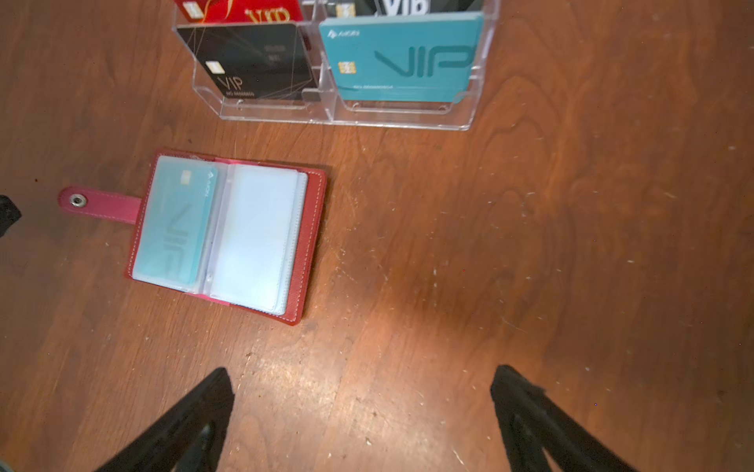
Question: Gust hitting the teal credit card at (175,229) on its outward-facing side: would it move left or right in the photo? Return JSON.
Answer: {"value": "right"}

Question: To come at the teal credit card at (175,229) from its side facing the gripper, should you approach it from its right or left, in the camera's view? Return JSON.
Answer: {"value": "right"}

